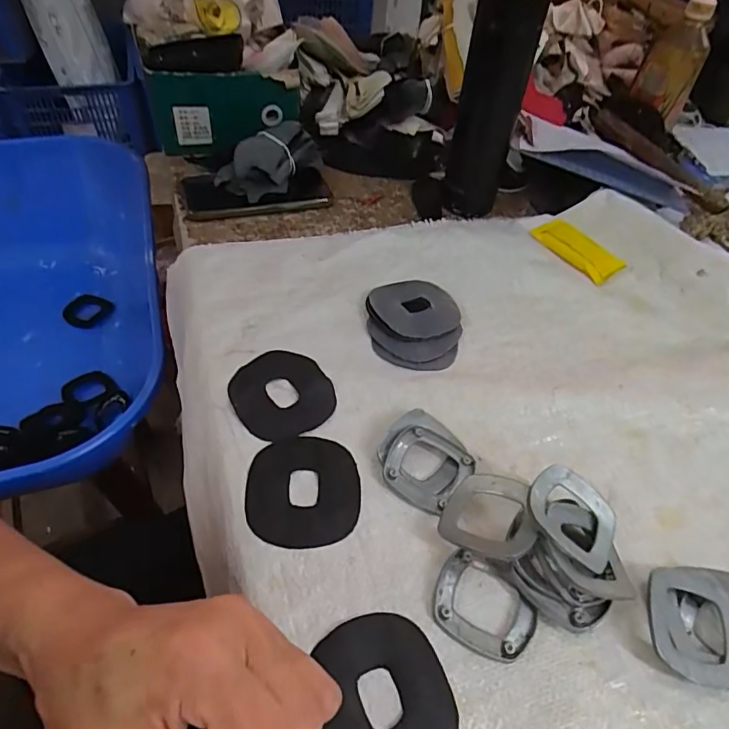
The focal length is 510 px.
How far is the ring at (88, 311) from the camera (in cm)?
78.1
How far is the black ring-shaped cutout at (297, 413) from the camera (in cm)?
40.2
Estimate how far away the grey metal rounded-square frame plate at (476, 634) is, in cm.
31.3
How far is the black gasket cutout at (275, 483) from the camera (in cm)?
35.3
